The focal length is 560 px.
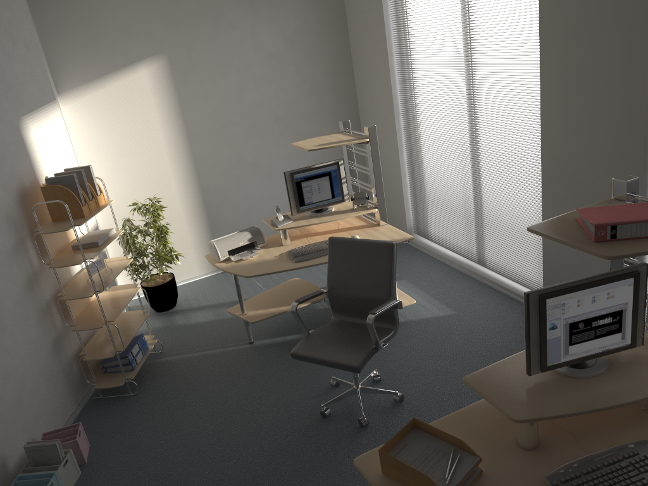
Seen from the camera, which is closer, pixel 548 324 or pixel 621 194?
pixel 548 324

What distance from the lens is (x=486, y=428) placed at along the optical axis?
7.59 feet

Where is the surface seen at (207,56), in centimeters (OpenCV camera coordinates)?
(-115, -184, 555)

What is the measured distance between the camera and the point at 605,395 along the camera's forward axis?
2.16 meters

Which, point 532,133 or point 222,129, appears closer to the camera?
point 532,133

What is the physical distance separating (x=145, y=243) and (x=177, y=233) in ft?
1.10

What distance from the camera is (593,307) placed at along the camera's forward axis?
2198 mm

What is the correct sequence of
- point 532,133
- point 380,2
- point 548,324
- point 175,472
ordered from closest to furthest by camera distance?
1. point 548,324
2. point 175,472
3. point 532,133
4. point 380,2

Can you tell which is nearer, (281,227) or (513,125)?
(513,125)

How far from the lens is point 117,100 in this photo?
5334mm

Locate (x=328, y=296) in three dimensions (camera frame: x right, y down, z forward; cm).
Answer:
(3, 36, 378)

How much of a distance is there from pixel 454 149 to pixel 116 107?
319 cm

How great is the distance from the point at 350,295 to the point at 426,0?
8.90 feet

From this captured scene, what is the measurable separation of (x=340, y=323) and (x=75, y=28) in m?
3.62

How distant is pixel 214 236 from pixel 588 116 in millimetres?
3923

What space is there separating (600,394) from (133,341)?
349 centimetres

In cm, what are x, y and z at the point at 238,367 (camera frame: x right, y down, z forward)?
(-66, 97, 438)

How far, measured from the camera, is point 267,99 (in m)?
5.91

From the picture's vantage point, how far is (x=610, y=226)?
2036 mm

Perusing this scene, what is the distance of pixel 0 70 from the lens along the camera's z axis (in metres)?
3.79

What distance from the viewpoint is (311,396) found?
3.90 m

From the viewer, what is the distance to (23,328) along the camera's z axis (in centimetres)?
368

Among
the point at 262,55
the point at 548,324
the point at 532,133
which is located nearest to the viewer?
the point at 548,324
